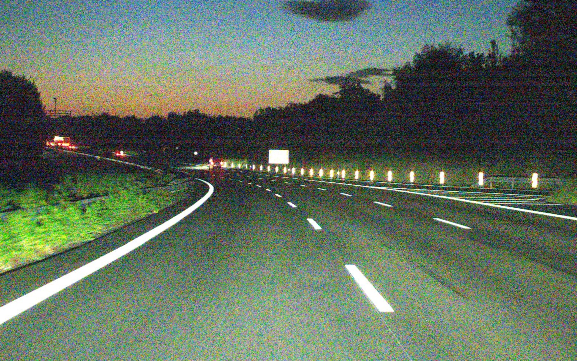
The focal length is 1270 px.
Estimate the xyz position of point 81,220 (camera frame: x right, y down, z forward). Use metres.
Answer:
(-4.45, 0.86, 27.36)

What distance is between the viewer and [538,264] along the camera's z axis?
1969 cm

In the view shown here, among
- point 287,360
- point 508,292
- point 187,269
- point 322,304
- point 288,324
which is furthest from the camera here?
point 187,269

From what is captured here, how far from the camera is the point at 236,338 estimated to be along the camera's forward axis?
1123 cm

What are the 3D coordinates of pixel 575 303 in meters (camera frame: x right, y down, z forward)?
(3.29, 1.40, 14.48)

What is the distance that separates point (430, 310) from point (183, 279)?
4.66 m

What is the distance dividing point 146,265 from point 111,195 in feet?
60.3

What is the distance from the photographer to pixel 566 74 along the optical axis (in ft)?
257

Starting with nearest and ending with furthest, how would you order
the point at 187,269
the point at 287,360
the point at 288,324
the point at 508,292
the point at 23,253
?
1. the point at 287,360
2. the point at 288,324
3. the point at 508,292
4. the point at 187,269
5. the point at 23,253

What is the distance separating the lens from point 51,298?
14.5 meters

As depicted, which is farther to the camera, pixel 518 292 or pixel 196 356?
pixel 518 292

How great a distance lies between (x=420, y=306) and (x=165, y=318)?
2.93 m

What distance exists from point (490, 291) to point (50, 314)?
5562 mm

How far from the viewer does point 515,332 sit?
11852 mm

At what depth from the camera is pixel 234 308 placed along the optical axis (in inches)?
540

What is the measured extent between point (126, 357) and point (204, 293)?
5.07m

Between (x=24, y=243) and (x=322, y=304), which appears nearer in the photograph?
(x=322, y=304)

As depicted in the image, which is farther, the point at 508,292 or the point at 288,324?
the point at 508,292

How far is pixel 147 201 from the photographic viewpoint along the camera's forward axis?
43.0 meters

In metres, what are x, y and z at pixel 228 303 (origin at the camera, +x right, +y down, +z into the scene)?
(-0.66, 1.34, 13.91)

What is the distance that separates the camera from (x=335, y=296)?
14.9 meters

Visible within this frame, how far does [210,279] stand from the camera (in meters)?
17.2

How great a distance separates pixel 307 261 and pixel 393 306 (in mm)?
6552
